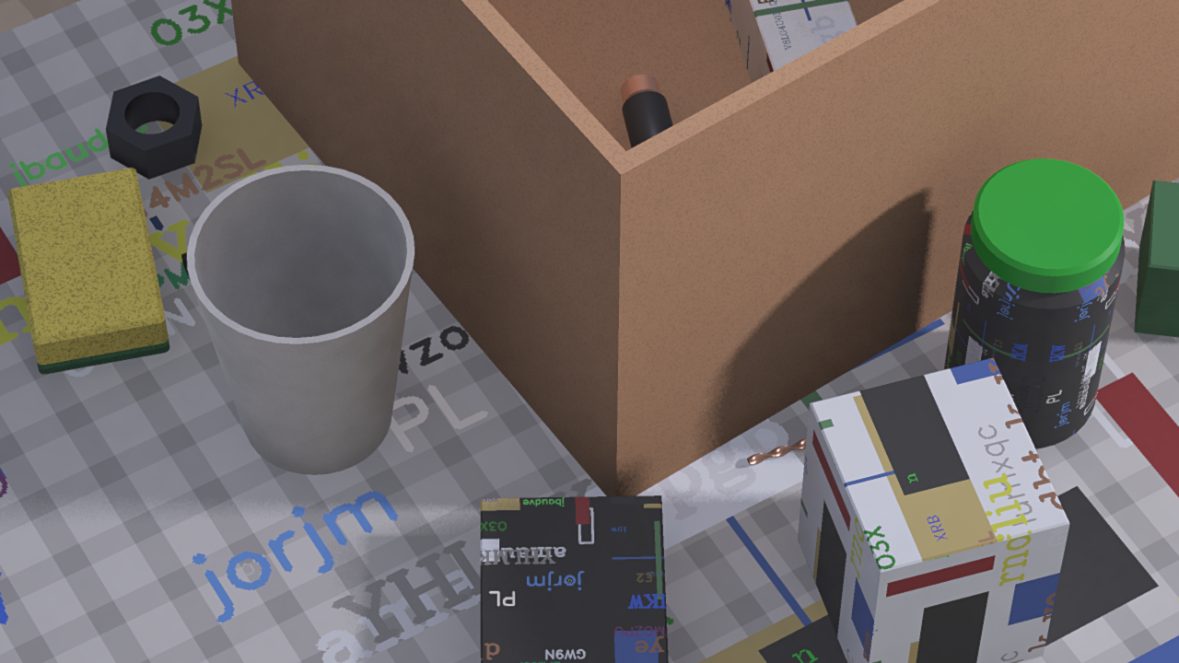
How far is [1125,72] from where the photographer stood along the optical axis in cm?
147.5

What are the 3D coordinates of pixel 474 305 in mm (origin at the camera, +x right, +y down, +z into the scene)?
(-49, -11, 1497)

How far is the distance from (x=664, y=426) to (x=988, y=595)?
159 millimetres

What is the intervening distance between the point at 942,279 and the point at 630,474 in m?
0.165

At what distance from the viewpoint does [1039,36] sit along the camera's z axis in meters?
1.409

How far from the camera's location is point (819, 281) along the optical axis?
1.439 metres

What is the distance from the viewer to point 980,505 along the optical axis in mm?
1350

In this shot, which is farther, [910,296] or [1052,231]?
[910,296]

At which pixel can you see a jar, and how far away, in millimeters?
[1040, 289], 1394 millimeters

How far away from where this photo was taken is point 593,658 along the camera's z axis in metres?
1.392

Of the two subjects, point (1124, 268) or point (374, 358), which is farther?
point (1124, 268)

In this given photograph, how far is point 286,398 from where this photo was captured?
1.420 m

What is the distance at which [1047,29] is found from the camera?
1410 mm

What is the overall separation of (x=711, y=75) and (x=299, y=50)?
19.7 cm

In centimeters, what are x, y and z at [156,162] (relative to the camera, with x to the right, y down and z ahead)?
(-19.3, -7.5, 156.6)

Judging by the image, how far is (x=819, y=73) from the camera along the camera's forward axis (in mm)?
1326

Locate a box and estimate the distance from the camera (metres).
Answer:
(931, 521), 1.346 metres

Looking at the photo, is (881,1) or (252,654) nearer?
(252,654)

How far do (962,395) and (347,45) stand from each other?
11.94 inches
